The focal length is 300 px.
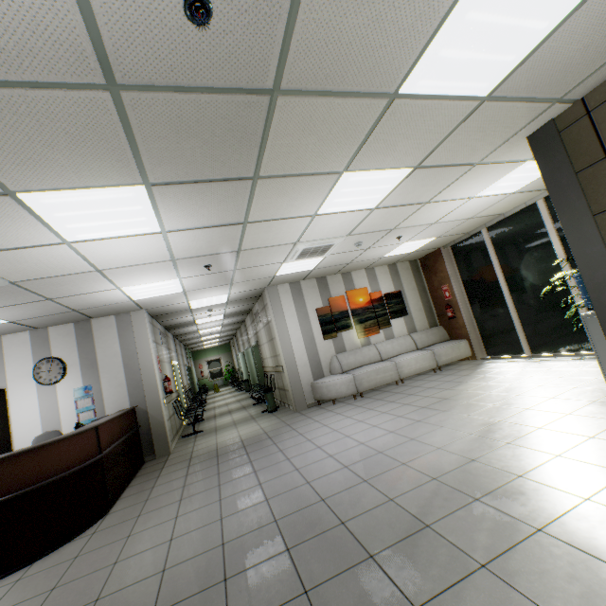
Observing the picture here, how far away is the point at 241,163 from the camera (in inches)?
109

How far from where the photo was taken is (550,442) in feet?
9.96

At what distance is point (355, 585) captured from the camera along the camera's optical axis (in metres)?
1.93

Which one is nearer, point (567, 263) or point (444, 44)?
point (444, 44)

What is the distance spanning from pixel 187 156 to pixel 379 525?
3.40 meters

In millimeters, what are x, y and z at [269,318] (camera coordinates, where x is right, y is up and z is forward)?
(-952, -442, 8578)

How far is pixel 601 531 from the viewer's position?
186cm

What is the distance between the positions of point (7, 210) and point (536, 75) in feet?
15.5

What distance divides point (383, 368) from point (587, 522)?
5605mm

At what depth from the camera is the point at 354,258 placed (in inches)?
290

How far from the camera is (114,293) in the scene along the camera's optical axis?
5.40 metres

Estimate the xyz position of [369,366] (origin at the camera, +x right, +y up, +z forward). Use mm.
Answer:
(1679, -1608, 7621)

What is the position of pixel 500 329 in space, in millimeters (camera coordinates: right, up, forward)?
(5004, -684, 7680)

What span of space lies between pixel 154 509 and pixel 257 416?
459 cm

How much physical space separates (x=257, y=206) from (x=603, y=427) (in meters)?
4.37

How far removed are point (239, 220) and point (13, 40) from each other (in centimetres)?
250

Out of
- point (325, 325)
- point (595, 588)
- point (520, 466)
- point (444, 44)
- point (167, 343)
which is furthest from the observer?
point (167, 343)

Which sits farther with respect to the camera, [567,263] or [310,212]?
[567,263]

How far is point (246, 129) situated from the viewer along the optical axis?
7.82 feet

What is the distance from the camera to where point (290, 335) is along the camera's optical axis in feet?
26.1

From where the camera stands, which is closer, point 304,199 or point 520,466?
point 520,466

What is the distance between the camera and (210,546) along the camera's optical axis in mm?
2762

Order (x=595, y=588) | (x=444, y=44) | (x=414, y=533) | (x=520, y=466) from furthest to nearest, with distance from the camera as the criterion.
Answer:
(x=520, y=466), (x=414, y=533), (x=444, y=44), (x=595, y=588)
